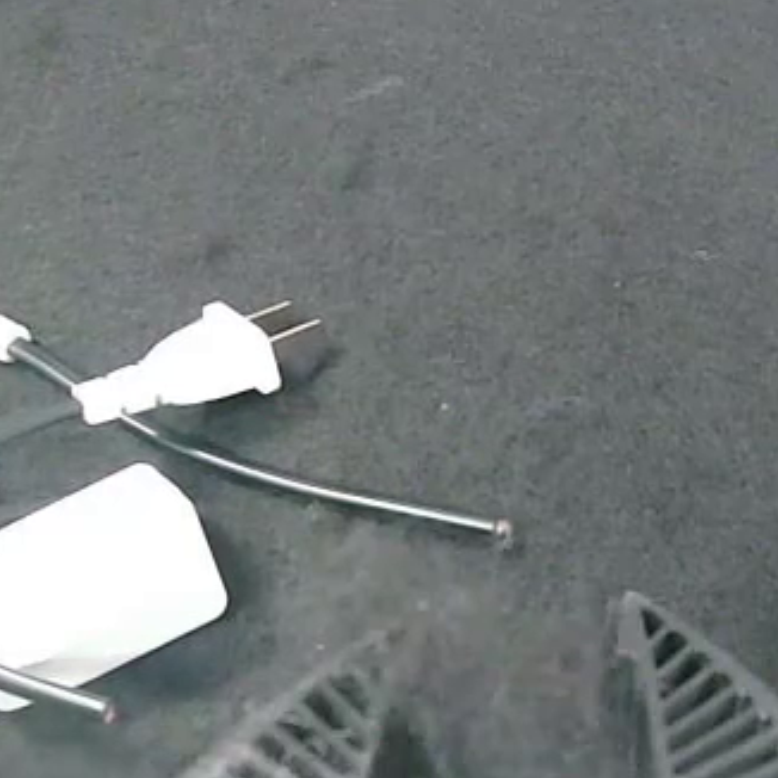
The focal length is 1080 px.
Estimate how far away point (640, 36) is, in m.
0.275
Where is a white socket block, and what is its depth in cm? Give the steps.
Location: (101, 576)
Edges: (37, 513), (111, 666)
Span in pixels = sqrt((111 - 37)^2 + (666 - 513)^2) = 170 px
True span: about 3.3 cm
Depth = focal length * true span / span in pixels = 1080 * 3.3 / 170 = 21.0 cm
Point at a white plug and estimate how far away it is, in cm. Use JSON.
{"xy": [218, 359], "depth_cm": 22.7}
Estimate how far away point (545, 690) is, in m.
0.199
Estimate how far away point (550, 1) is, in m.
0.286
